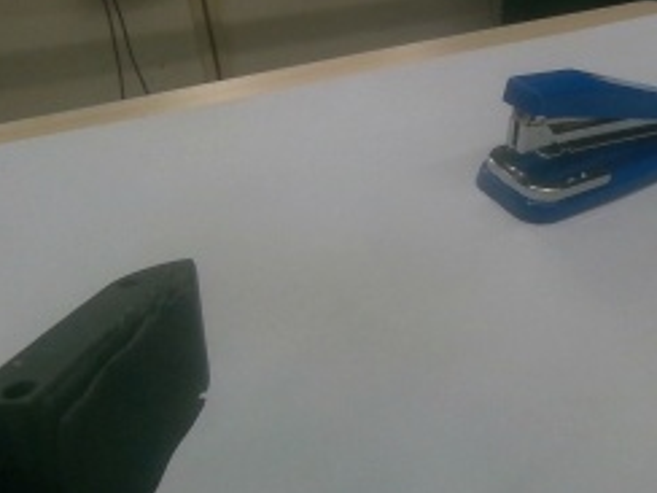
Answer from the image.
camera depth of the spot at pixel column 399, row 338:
22.5 centimeters
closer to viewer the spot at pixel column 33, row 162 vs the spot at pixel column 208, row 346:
the spot at pixel column 208, row 346
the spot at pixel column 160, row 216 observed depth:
31.3 centimeters
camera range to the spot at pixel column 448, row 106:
39.1 centimeters
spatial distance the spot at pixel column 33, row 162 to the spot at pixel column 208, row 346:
20.7 centimeters
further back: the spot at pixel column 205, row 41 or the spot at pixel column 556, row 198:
the spot at pixel column 205, row 41
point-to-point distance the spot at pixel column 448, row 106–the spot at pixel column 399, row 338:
21.8 centimeters
